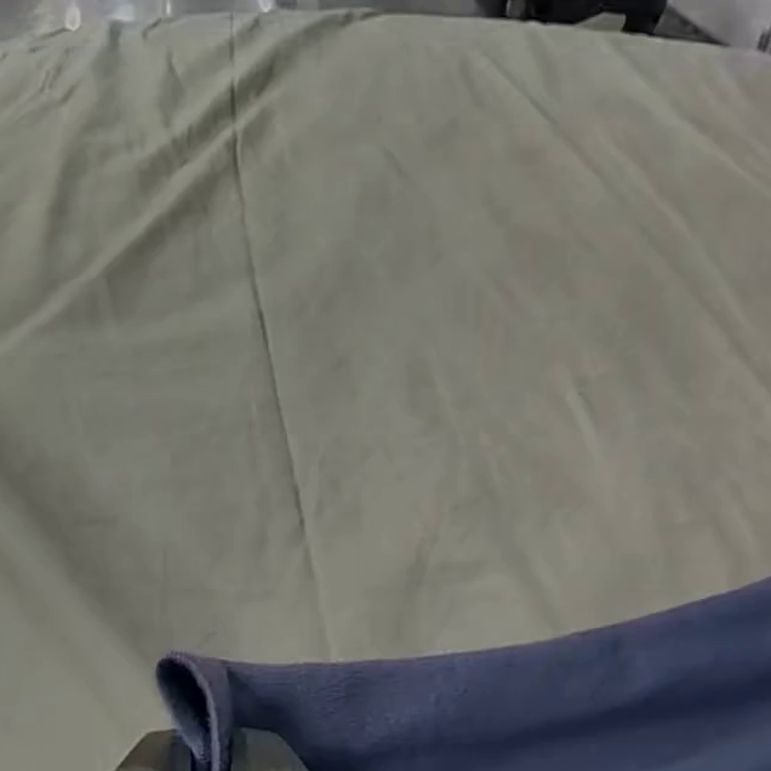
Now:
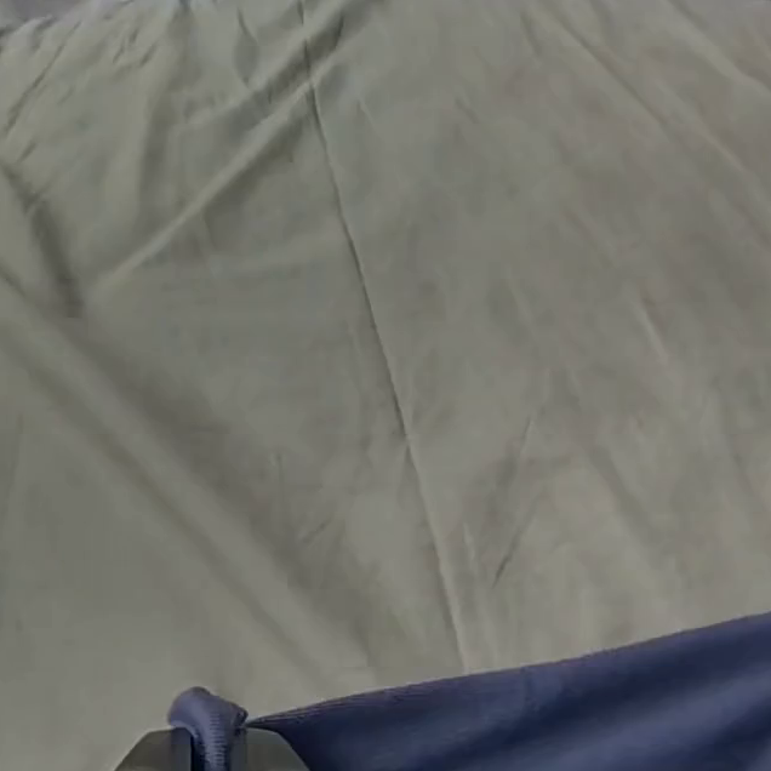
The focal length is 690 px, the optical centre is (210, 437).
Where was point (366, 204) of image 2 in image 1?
[279, 266]
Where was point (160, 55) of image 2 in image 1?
[81, 94]
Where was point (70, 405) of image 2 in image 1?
out of view
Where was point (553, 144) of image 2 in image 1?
[484, 201]
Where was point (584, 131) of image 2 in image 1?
[518, 187]
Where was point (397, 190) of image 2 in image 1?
[313, 251]
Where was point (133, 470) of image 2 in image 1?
[10, 566]
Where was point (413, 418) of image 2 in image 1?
[314, 514]
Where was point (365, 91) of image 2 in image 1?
[289, 139]
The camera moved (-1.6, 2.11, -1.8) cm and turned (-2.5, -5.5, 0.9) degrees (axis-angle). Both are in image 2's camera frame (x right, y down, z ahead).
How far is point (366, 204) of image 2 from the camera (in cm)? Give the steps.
Same point in image 1: (279, 266)
Lens distortion: too large to triangulate
Depth ≈ 31.5 cm
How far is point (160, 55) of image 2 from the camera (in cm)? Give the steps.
Same point in image 1: (81, 94)
Lens distortion: too large to triangulate
Depth ≈ 48.7 cm
